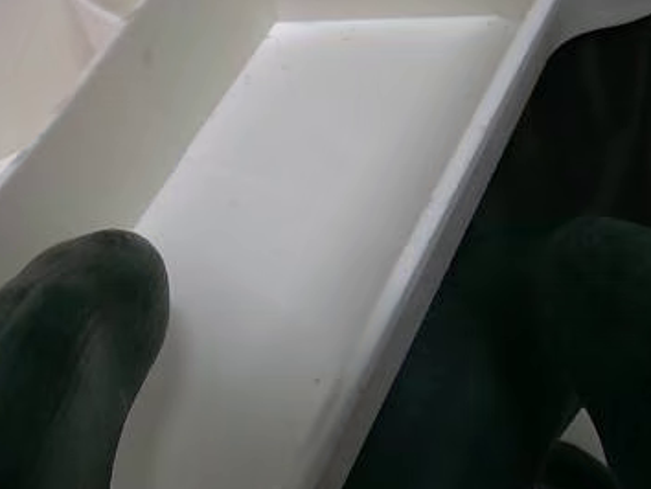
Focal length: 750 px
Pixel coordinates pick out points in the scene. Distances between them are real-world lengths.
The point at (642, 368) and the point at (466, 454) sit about 3.8 centimeters from each other.
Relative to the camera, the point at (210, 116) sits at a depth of 13.7 centimeters.
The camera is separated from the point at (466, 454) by 10.9 centimeters.
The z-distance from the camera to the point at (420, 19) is 14.5 centimeters.
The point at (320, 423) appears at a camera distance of 8.0 centimeters.
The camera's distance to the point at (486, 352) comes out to 11.7 centimeters.
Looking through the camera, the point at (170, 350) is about 10.8 centimeters away.
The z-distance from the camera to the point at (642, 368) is 7.7 centimeters.
